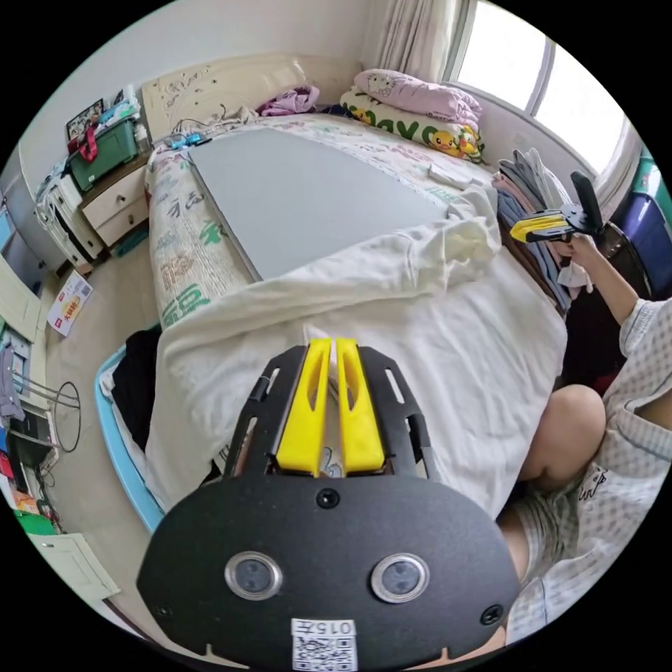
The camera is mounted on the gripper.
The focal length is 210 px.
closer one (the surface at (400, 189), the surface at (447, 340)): the surface at (447, 340)
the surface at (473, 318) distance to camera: 270mm
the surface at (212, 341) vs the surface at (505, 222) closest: the surface at (212, 341)
